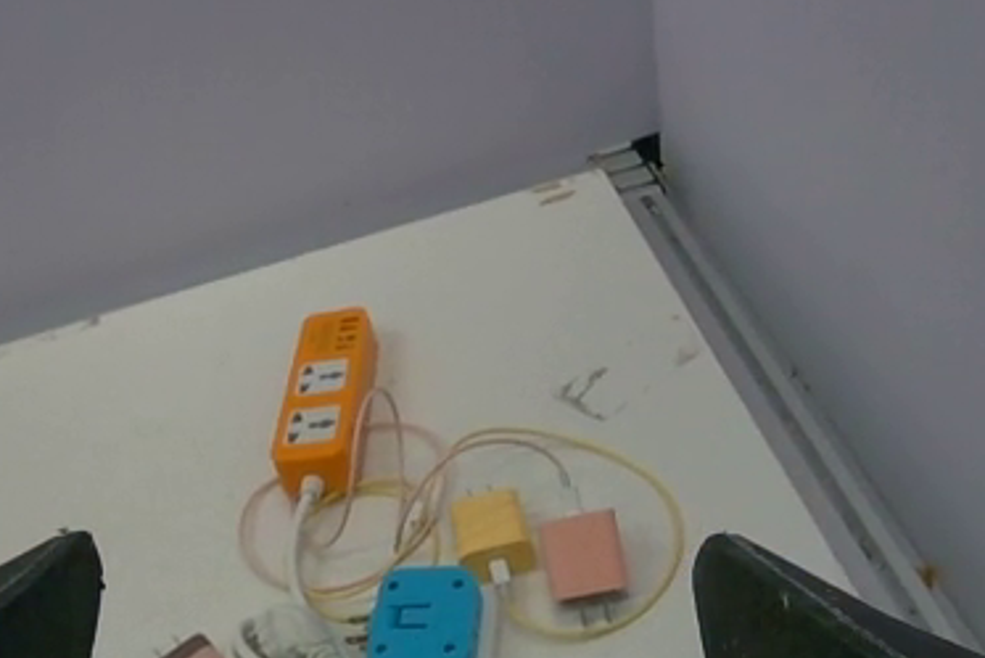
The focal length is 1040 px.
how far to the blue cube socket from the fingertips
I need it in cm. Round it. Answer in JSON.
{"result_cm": 40}
